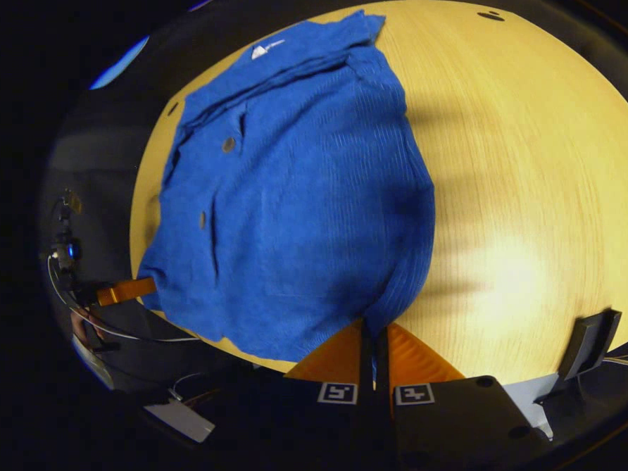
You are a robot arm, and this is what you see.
| pixel of the shirt | column 290, row 216 |
| pixel column 491, row 293–pixel column 442, row 380 distance | 9.8 centimeters |
